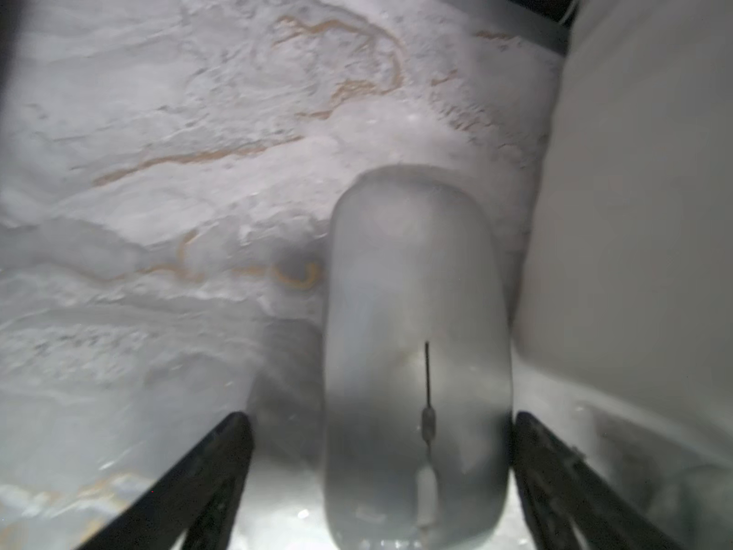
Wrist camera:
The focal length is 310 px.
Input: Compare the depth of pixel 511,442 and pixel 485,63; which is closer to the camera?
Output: Pixel 511,442 sits closer.
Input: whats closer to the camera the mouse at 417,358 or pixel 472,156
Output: The mouse at 417,358, it seems.
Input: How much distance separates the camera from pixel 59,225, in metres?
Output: It's roughly 0.104 m from the lens.
